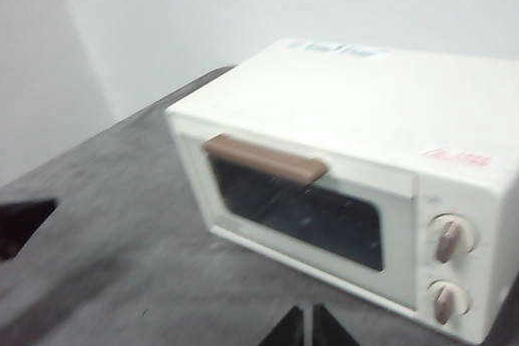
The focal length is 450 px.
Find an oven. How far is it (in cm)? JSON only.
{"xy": [379, 162], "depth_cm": 36.3}
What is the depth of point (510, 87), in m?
0.419
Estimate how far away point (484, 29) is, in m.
0.740
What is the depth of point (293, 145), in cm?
41.0
